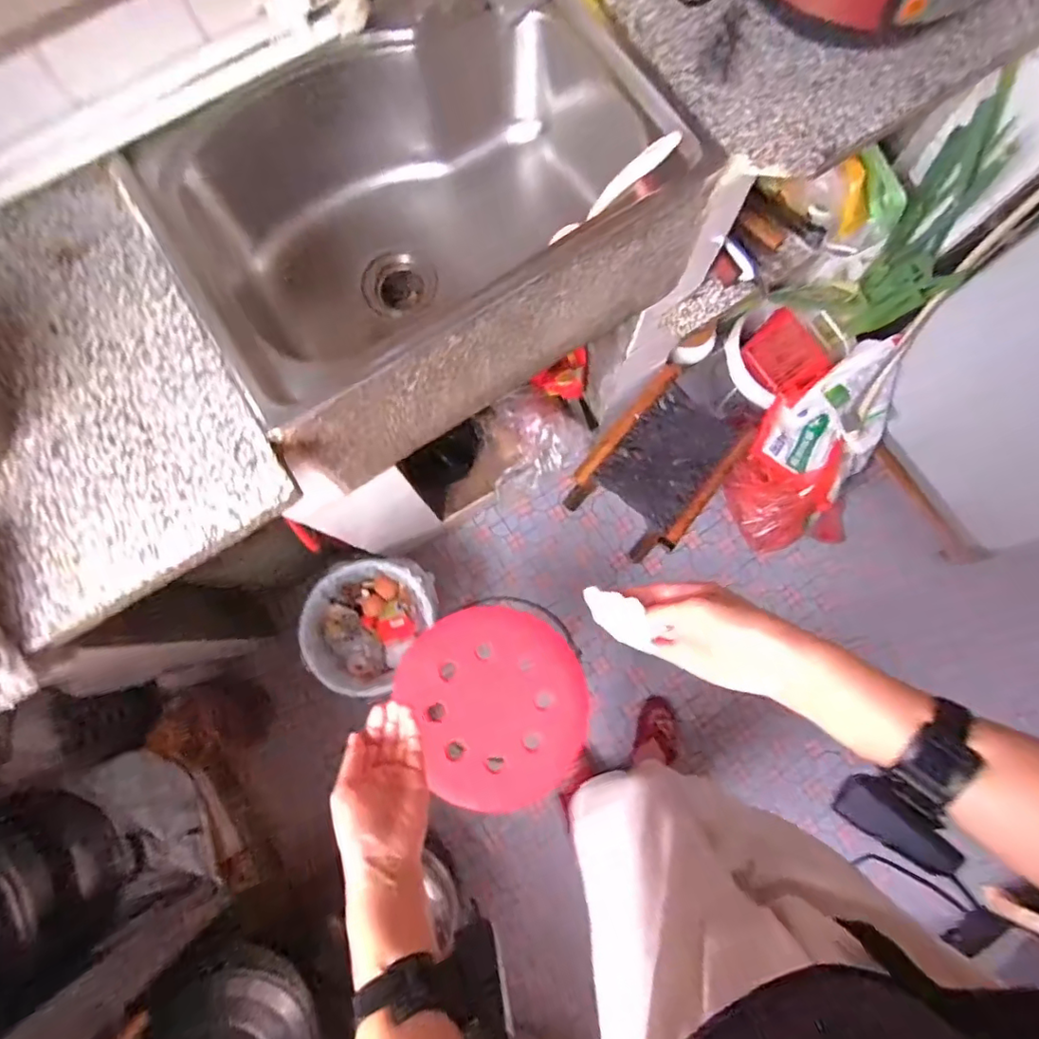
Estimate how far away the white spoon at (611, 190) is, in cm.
63.4
